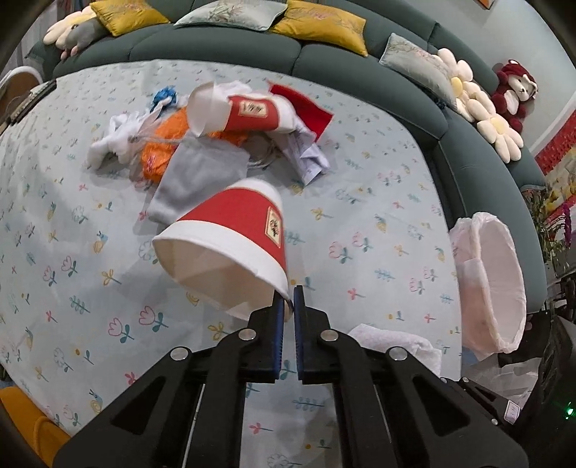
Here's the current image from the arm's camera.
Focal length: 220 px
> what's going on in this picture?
a black gripper is at work over a table scattered with used cups and crumpled trash, with a curved sofa behind it and a bin off to the right.
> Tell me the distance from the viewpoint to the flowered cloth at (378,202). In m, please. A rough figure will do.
about 0.24 meters
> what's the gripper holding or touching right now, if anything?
it looks like it's gripping the rim of a red and white paper cup.
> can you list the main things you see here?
paper cups, crumpled wrappers, patterned tablecloth, sofa, cushions, stuffed toys, lined bin
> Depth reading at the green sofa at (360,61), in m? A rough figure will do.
about 0.66 meters
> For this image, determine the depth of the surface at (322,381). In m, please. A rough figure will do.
about 0.06 meters
